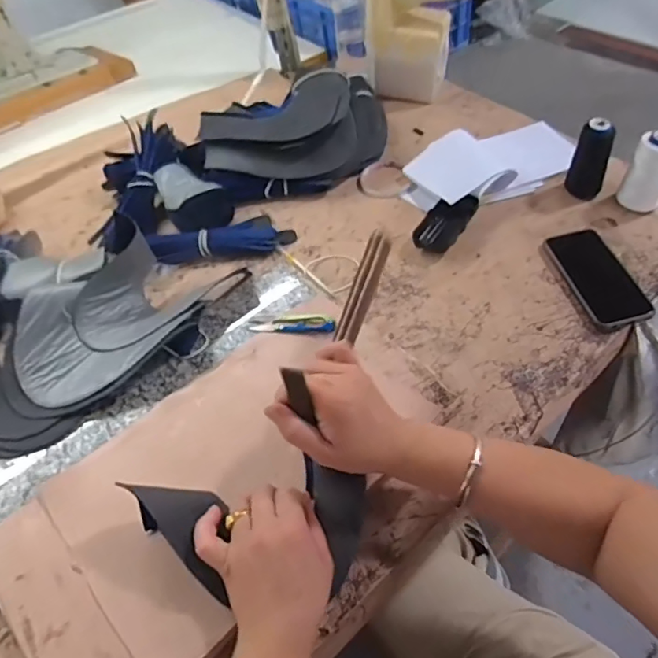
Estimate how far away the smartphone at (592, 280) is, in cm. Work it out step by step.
Edge pixels: (567, 233), (629, 324)
Physical span across the view ≈ 13.6 cm
Span in pixels = √((629 − 567)² + (324 − 233)²) = 110 px
Focal length ≈ 510 px
Depth = focal length × physical span ÷ span in pixels = 510 × 13.6 ÷ 110 = 63.1 cm
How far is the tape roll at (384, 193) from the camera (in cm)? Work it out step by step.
Edge pixels: (356, 185), (407, 185)
Physical span across the view ≈ 7.8 cm
Span in pixels = 407 − 356 = 51 px
Depth = focal length × physical span ÷ span in pixels = 510 × 7.8 ÷ 51 = 78.0 cm
